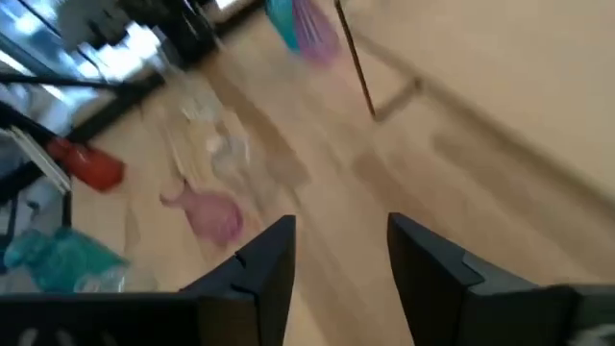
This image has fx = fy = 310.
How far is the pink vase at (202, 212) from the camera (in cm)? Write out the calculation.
True size ≈ 5.1 cm
Edges: (190, 225), (221, 193)
Size in the image = √((221 − 190)² + (225 − 193)²) = 45 px
Distance from the camera = focal length × true size ÷ size in the image = 310 × 5.1 ÷ 45 = 35.1 cm
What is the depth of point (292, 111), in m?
0.495
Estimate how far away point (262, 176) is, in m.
0.449
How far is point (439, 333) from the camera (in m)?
0.070
